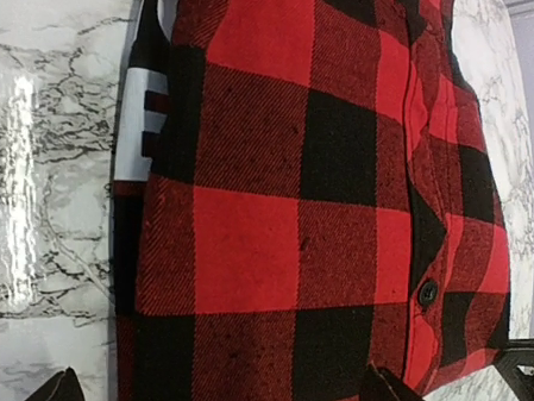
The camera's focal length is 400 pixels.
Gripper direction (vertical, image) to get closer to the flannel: up.
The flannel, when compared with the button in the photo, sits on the left.
